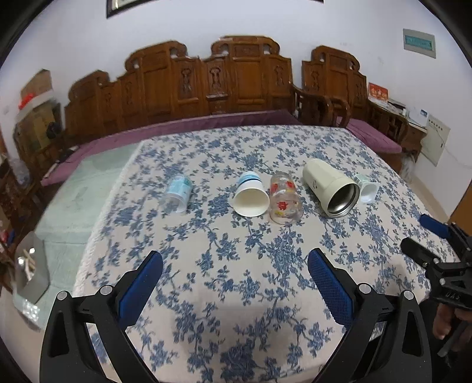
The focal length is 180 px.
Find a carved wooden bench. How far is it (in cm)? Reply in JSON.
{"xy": [206, 88], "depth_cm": 115.2}
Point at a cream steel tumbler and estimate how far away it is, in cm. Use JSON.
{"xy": [332, 187], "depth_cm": 31.4}
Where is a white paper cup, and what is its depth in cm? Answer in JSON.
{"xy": [251, 196], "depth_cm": 34.3}
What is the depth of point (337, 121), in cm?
89.3
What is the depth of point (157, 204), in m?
0.404
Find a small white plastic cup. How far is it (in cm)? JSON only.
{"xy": [367, 188], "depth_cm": 36.0}
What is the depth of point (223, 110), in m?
1.244
